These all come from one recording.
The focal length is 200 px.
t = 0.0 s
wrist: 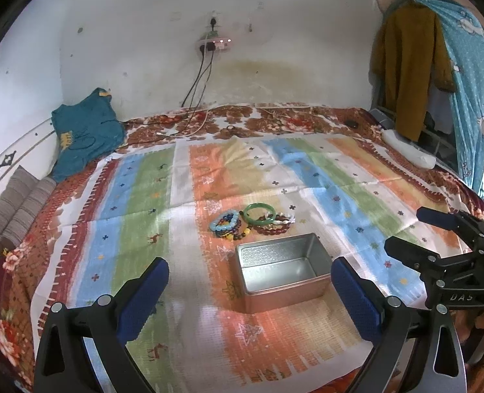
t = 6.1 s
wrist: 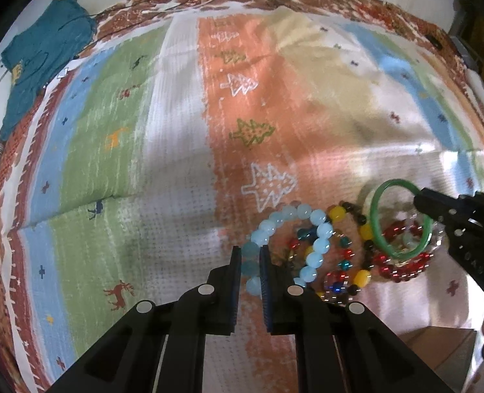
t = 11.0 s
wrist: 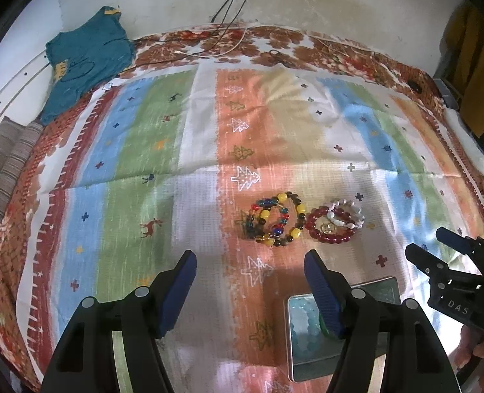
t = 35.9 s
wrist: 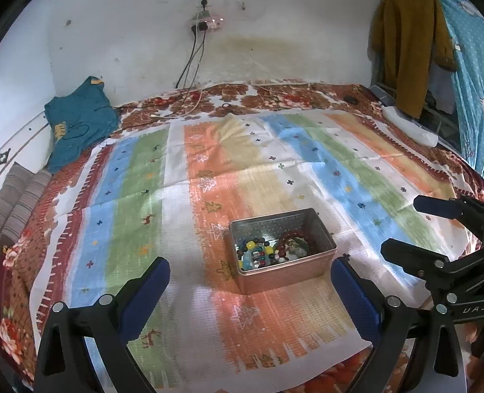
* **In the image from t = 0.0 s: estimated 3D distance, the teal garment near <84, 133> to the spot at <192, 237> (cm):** 83
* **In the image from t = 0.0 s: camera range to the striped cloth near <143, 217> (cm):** 43
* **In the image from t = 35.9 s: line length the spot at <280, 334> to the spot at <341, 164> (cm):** 48
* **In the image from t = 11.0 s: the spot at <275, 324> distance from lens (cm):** 20
